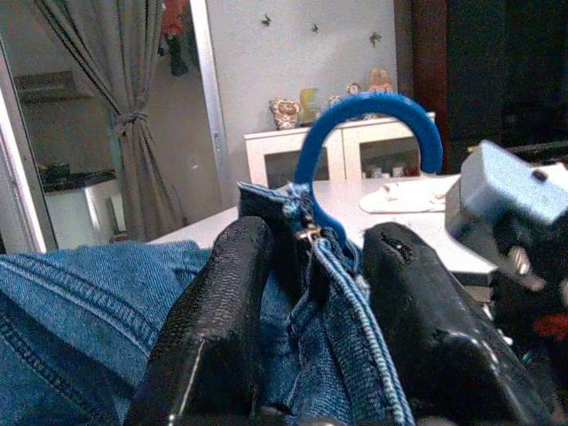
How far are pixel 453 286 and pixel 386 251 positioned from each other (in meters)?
0.016

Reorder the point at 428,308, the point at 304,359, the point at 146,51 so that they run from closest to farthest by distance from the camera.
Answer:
the point at 428,308, the point at 304,359, the point at 146,51

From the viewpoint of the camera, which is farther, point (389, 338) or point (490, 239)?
point (490, 239)

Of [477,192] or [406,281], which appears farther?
[477,192]

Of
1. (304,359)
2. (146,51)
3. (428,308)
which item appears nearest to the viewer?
(428,308)

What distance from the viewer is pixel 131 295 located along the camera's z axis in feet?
0.352

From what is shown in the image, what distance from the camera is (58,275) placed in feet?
0.362

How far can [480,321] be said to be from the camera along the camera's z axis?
0.059 m

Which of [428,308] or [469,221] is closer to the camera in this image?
[428,308]

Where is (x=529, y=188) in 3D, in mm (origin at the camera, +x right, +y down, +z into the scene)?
(76, -7, 112)

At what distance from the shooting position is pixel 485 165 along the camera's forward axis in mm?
113

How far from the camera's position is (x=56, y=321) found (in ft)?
0.339

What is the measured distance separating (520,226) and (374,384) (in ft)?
0.230

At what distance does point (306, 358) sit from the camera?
8.6cm

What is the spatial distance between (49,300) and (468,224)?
129 mm

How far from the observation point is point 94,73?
1.318 metres

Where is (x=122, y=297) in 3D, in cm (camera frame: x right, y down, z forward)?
(-4.9, 2.5, 10.6)

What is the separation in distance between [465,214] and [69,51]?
1573 millimetres

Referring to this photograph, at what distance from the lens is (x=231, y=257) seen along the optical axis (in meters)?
0.073

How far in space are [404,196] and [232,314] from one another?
722mm

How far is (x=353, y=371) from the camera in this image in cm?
6.7

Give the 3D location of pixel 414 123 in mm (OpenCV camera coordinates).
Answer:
(37, -26, 104)

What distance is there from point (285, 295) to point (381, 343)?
0.145ft
